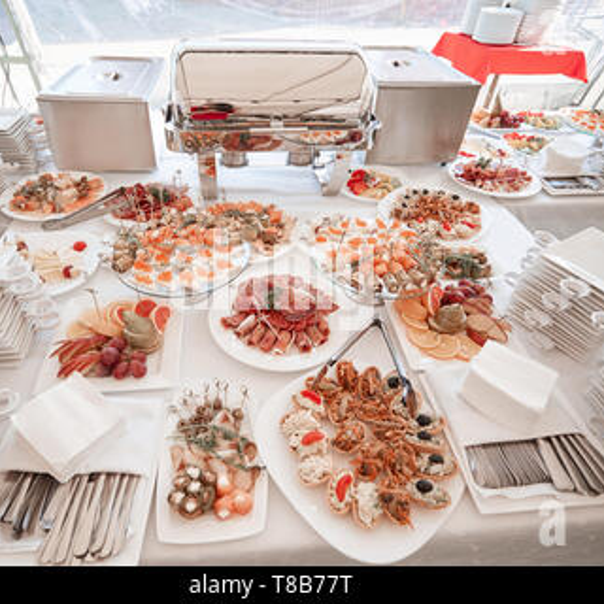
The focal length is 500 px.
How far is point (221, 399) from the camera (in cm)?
95.7
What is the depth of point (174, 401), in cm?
96.4
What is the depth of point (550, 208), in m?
1.638
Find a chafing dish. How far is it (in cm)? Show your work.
Location: (270, 106)
Edges: (167, 104), (372, 108)
Span in pixels = sqrt((372 - 167)^2 + (108 - 104)^2) = 205 px
True span: about 57.0 cm
Distance from the camera = focal length * true span / span in pixels = 500 * 57.0 / 205 = 139.0 cm
